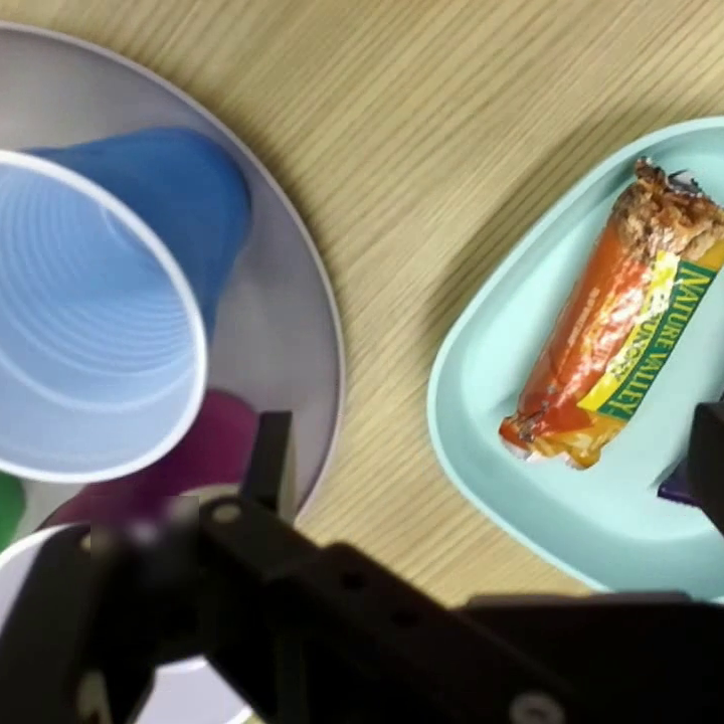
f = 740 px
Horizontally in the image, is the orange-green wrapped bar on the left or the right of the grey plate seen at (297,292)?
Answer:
right
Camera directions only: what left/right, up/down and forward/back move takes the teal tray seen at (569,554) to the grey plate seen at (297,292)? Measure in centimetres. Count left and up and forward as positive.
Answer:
(12.2, 11.7, -3.3)
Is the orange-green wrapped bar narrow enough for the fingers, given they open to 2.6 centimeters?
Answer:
nope
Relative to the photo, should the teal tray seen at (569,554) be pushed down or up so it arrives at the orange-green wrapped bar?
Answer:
up
